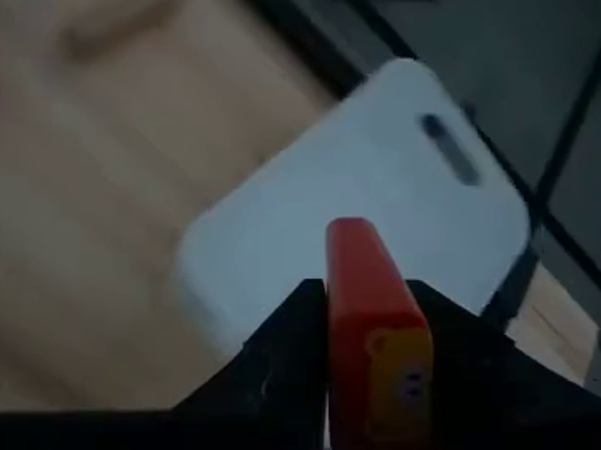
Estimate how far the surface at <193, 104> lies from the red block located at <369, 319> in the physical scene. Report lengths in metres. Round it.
0.27 metres.
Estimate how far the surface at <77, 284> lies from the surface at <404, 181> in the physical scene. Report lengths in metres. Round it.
0.19 metres.
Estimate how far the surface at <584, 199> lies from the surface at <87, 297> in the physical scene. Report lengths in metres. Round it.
2.02 metres.
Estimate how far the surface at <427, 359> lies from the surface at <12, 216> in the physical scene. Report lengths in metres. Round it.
0.25 metres.
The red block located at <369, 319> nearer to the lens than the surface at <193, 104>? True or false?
True.
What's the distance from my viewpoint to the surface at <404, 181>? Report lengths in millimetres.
317 millimetres.
